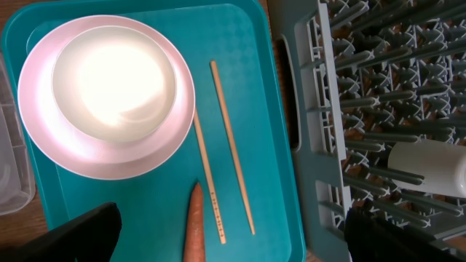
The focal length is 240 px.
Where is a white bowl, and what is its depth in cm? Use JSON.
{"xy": [113, 79], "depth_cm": 28.2}
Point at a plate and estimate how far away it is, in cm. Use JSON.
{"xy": [96, 159], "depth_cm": 27.9}
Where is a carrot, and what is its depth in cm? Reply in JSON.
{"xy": [194, 246], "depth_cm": 29.0}
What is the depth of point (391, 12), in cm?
30.8
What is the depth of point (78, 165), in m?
0.267
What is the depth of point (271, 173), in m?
0.333
